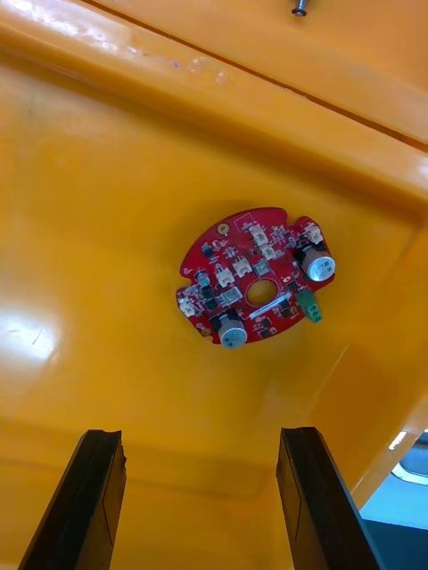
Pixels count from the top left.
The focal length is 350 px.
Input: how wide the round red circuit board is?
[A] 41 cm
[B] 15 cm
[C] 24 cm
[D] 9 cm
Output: D
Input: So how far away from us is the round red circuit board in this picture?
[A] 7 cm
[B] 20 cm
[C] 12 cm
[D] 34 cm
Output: B
